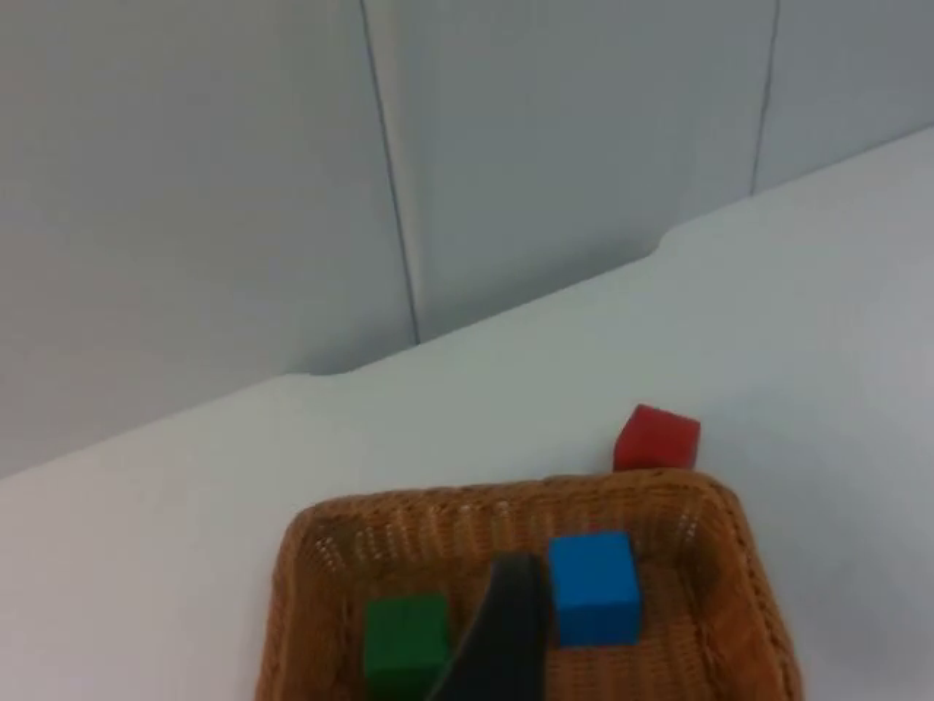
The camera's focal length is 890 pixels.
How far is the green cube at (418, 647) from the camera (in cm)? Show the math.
Real span ≈ 4.7 cm
Edges: (365, 647), (448, 647)
Span in the image = 448 - 365 = 83 px
Distance from the camera = focal length * real span / span in the image = 890 * 4.7 / 83 = 50.4 cm
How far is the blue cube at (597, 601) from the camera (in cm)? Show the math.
Real span ≈ 6.6 cm
Edges: (590, 535), (602, 644)
Span in the image = sqrt((602 - 590)^2 + (644 - 535)^2) = 110 px
Distance from the camera = focal length * real span / span in the image = 890 * 6.6 / 110 = 53.4 cm
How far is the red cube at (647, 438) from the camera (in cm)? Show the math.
Real span ≈ 5.6 cm
Edges: (618, 438), (698, 438)
Span in the image = 698 - 618 = 80 px
Distance from the camera = focal length * real span / span in the image = 890 * 5.6 / 80 = 62.3 cm
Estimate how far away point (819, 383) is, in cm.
73.9
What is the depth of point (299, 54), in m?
0.631
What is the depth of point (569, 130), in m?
0.789
